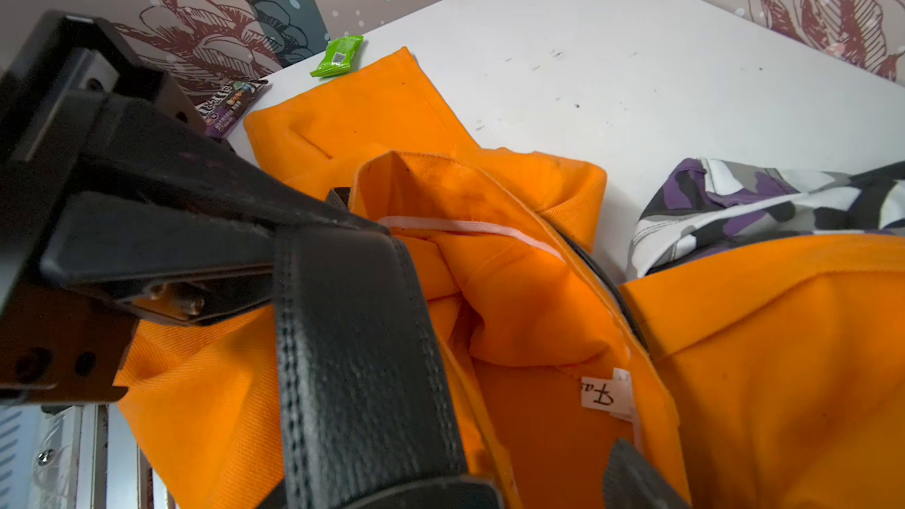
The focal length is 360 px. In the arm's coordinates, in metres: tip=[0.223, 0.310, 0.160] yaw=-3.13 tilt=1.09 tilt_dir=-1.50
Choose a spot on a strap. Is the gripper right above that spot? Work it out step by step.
Strap: at (367, 411)
Spot straight below the gripper: (475, 457)
Error right in the picture ~ -0.017 m
Error up in the picture ~ 0.002 m
Picture right, in the arm's axes = (cos(yaw), sin(yaw)) = (cos(-3.13), sin(-3.13)) = (-1.000, -0.012)
Picture up, in the arm's axes = (-sin(yaw), cos(yaw)) = (0.012, -1.000)
Move = error right * picture right + error up * picture up = -0.017 * (-1.000, -0.012) + 0.002 * (0.012, -1.000) = (0.017, -0.002) m
Goal = tip + move = (0.223, 0.310) + (0.017, -0.002) = (0.240, 0.308) m
Length of the move = sqrt(0.017**2 + (-0.002)**2) = 0.017 m
Lined up (within 0.02 m)? 0.017 < 0.02, so yes
